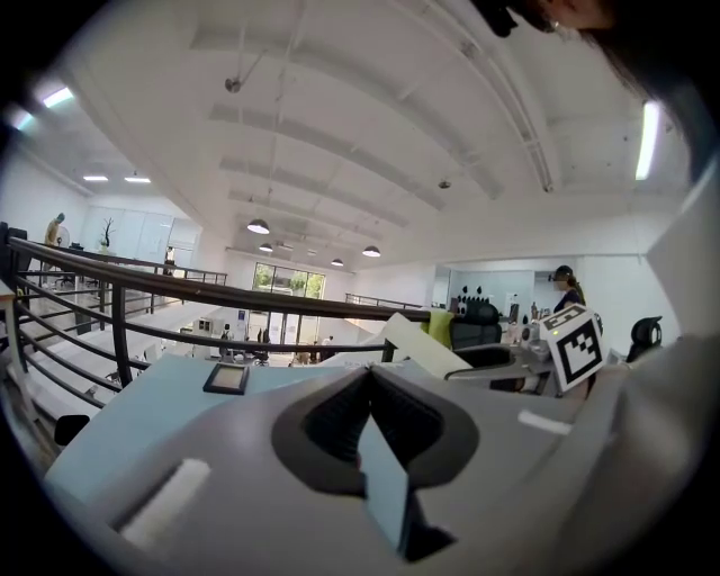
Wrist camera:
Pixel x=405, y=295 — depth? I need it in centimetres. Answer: 523 cm
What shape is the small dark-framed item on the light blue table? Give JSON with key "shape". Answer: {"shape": "rectangular"}
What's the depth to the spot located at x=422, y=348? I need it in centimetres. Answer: 22 cm
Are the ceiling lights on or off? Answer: At least some are on
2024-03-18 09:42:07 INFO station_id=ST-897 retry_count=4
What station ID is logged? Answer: The logged station ID is ST-897.
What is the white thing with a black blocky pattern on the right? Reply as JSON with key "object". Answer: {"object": "fiducial marker"}
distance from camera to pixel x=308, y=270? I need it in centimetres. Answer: 653 cm
